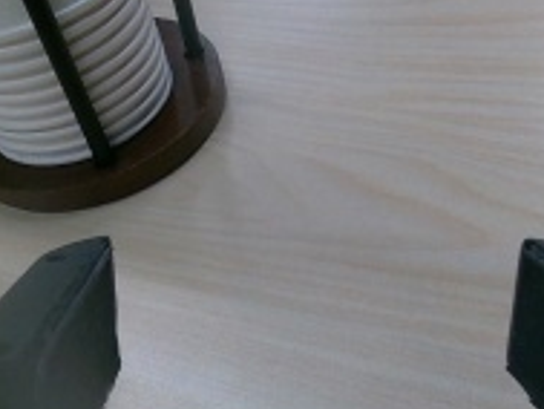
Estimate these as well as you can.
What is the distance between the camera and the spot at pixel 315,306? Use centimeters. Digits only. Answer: 17.5
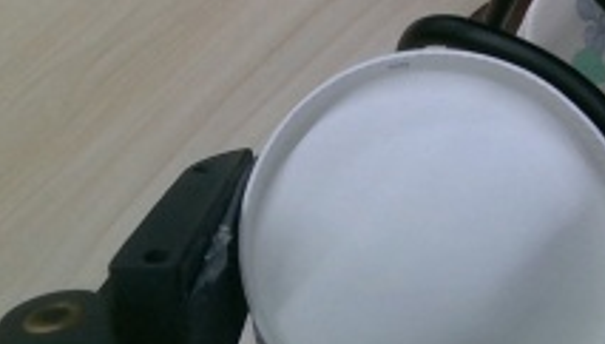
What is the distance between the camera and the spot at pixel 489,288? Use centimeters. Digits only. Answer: 7.9
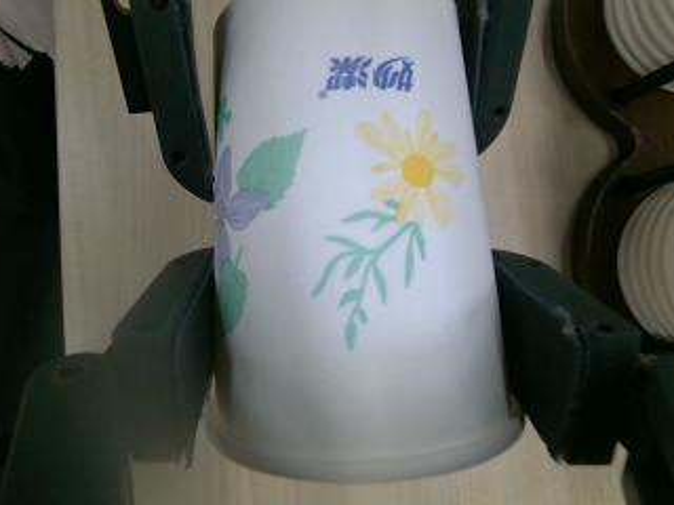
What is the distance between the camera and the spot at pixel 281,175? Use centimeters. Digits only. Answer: 6.7
